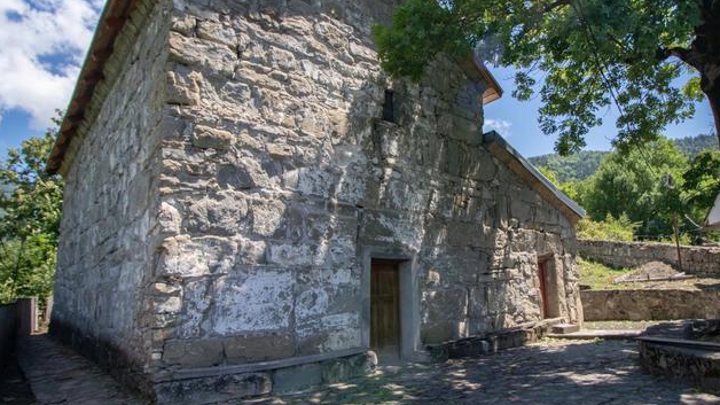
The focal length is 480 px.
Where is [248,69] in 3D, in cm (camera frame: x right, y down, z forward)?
(-118, -140, 503)

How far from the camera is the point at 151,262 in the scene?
4.37 m

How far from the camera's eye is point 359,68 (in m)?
6.10

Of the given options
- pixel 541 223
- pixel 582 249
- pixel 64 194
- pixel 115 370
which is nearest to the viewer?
pixel 115 370

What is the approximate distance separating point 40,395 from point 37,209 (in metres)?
17.0

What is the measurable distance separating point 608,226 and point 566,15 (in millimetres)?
21690

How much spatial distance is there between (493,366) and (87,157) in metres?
7.62

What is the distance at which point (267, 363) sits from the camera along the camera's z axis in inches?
182

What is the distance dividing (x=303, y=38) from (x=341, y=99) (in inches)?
32.3

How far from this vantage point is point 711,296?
10.1 meters

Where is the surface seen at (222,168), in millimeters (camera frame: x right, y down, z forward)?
(-1341, -337, 4681)

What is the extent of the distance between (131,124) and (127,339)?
2480 mm

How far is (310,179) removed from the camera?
5.29m

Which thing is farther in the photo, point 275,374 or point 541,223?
point 541,223

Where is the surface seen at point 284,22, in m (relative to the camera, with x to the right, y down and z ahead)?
(-0.85, -2.05, 5.43)

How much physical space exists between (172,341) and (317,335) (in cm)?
149

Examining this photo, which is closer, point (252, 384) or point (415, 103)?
point (252, 384)

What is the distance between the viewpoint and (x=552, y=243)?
8.68m

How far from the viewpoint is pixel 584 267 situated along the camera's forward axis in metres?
16.2

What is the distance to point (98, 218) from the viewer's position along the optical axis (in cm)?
714

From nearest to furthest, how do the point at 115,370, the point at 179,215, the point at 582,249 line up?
the point at 179,215 → the point at 115,370 → the point at 582,249

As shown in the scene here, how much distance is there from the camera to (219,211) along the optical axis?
4603mm
